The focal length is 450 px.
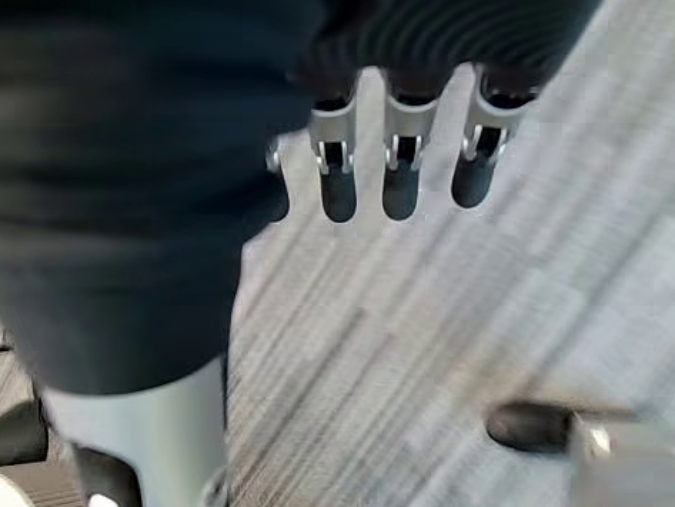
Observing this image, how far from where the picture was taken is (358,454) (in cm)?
65.7

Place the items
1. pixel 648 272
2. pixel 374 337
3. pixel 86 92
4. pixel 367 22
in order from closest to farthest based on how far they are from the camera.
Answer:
pixel 86 92, pixel 367 22, pixel 648 272, pixel 374 337

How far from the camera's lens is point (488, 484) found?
57.3cm

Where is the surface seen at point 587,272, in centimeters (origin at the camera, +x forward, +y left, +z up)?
(59.2, -31.5, -2.6)

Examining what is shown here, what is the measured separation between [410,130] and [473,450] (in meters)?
0.563

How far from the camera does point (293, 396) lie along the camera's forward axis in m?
0.732

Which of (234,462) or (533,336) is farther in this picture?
(234,462)

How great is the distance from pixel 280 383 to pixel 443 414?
0.278 m

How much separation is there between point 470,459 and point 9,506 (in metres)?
0.663

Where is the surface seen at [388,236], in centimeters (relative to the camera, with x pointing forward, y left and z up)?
(72.6, -8.1, 2.5)

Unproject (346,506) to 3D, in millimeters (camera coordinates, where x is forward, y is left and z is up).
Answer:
(644, -14, -381)

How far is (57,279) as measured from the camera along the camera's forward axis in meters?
0.043

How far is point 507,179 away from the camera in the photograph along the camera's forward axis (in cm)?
66.5

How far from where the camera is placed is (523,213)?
0.644 meters

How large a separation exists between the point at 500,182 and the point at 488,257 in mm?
109

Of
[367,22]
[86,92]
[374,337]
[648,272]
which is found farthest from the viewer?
[374,337]

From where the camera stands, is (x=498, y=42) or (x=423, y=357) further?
(x=423, y=357)

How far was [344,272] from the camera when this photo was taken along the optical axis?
74.7cm

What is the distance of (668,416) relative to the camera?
517 millimetres

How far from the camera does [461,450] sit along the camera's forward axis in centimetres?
59.9

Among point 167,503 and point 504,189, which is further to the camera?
point 504,189

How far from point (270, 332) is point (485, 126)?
0.680 metres

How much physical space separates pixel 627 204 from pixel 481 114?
1.798ft
